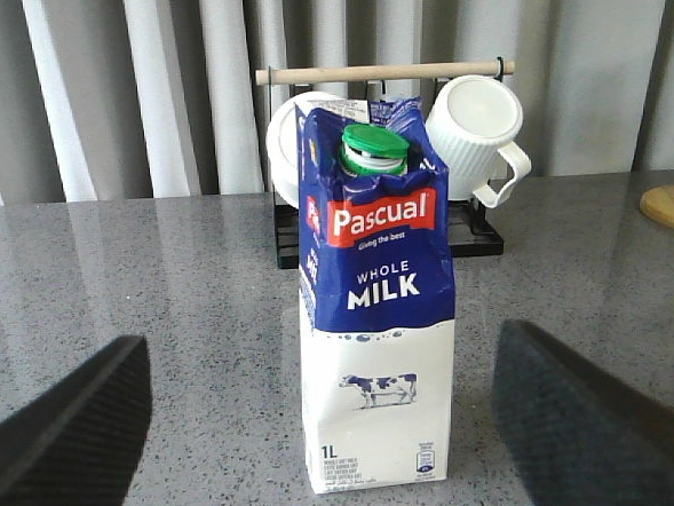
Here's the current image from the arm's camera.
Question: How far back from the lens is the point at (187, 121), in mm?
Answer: 679

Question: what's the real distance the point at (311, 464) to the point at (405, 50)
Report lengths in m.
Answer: 0.497

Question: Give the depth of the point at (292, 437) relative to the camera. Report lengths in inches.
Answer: 13.8

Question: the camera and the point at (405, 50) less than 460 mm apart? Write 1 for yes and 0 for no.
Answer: 0

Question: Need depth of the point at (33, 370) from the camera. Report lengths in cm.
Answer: 41.4

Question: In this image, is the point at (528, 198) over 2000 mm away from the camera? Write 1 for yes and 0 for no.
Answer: 0

